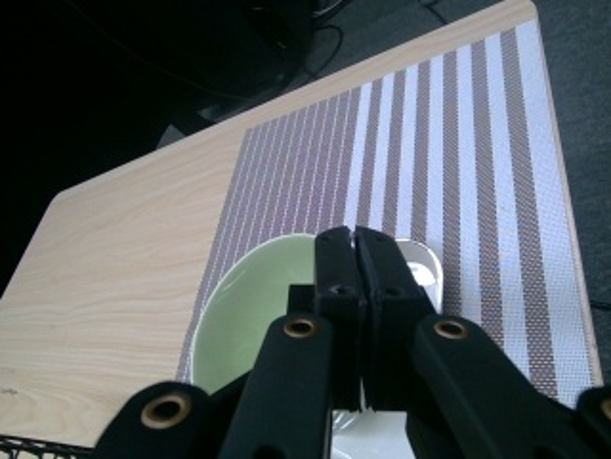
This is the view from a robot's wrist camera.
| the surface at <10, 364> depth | 55cm |
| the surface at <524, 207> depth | 25cm |
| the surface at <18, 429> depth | 46cm |
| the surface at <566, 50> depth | 106cm |
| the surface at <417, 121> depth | 33cm |
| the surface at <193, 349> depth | 25cm |
